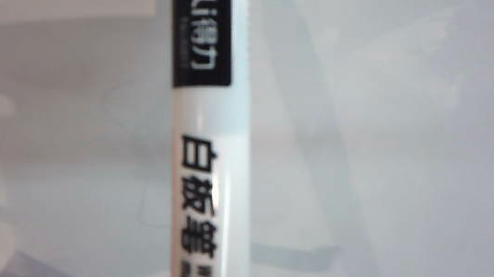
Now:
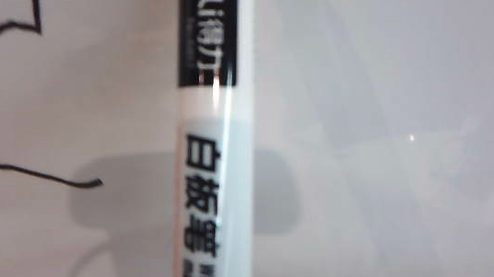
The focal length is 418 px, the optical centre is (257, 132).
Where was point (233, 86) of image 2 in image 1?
moved
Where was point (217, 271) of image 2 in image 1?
moved
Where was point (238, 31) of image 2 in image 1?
moved
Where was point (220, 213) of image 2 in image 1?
moved
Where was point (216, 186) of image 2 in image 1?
moved
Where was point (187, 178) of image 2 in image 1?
moved
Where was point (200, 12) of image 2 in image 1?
moved
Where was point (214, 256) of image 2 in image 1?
moved
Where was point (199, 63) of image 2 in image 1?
moved
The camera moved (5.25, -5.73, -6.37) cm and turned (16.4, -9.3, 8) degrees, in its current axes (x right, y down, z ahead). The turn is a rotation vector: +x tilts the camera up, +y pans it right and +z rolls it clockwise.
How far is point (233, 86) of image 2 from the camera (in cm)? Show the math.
Match in image 1: it moved, so can't triangulate
Estimated depth ≈ 8.0 cm
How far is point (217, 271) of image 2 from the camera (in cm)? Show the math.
Match in image 1: it moved, so can't triangulate
Estimated depth ≈ 7.9 cm
